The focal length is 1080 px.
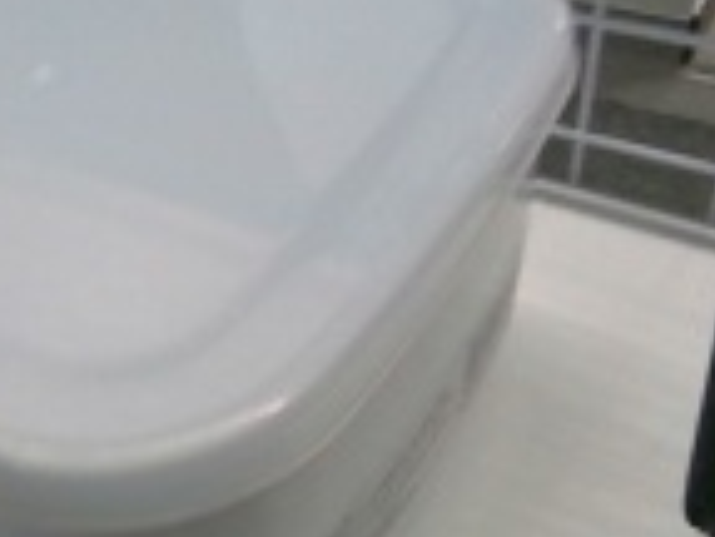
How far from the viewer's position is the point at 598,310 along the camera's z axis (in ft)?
0.663

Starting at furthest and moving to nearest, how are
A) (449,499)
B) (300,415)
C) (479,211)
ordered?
(449,499) → (479,211) → (300,415)

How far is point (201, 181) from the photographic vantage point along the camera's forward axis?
0.130m

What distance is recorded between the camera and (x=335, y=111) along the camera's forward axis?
0.456 ft

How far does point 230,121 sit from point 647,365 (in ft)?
0.295

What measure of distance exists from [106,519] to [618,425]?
0.105 meters

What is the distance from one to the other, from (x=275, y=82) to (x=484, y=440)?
0.070m

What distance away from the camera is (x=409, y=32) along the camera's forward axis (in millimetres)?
151

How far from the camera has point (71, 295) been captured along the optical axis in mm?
115

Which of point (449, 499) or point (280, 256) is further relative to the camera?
point (449, 499)

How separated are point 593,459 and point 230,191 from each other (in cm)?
8.1

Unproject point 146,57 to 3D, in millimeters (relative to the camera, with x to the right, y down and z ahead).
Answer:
(-30, -30, 150)

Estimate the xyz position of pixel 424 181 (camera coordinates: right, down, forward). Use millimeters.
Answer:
(7, -10, 128)

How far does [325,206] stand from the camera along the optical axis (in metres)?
0.125

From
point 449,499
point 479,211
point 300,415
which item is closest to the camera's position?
point 300,415

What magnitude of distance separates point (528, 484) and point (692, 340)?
0.139 feet

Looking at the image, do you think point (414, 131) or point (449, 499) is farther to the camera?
point (449, 499)

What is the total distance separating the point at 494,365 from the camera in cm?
19.2

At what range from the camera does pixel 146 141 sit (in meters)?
0.135

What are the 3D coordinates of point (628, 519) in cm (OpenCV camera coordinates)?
(3.8, 3.7, 17.1)

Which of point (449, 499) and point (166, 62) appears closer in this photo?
point (166, 62)

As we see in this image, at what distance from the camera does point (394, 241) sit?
12.0cm
